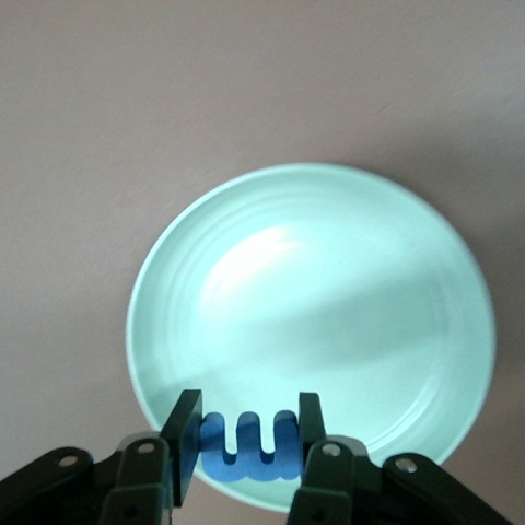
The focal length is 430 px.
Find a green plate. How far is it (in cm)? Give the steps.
Pixel: (307, 278)
Edge pixels: (133, 294), (493, 326)
Size in pixels = √((493 − 133)² + (326 − 294)²) = 361 px
True size ≈ 19.5 cm
Distance from the camera = focal length × true size / size in pixels = 430 × 19.5 / 361 = 23.2 cm
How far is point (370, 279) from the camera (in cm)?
24.3
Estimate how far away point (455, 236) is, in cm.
21.5
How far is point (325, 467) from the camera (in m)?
0.11
